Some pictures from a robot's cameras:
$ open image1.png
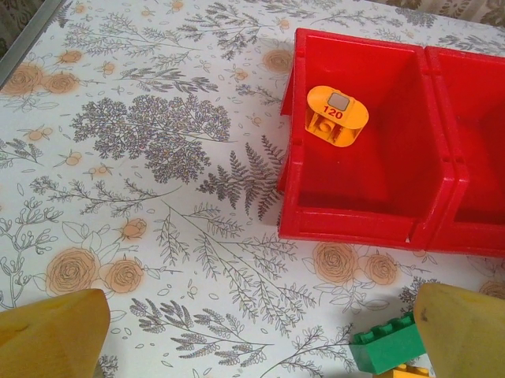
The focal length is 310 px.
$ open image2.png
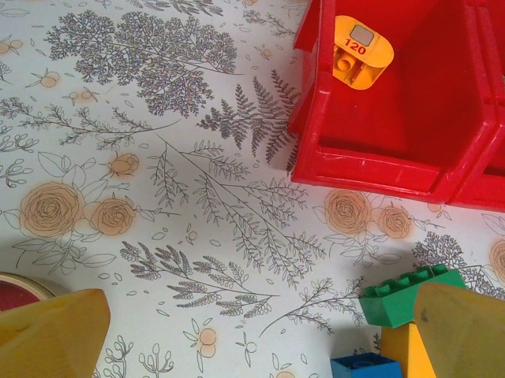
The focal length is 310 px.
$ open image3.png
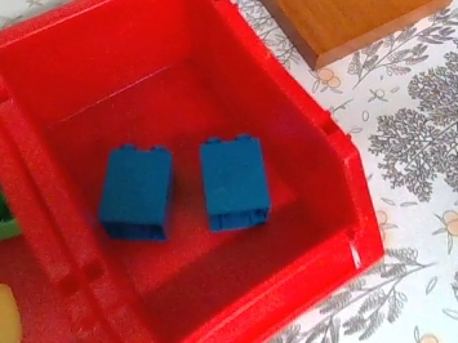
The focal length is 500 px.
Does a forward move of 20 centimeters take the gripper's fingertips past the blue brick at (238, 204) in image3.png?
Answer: Yes.
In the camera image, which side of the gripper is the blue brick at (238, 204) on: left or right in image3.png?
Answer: Left.
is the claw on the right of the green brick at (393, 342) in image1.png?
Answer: No.
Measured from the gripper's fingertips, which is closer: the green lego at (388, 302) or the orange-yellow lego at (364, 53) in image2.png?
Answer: The green lego.
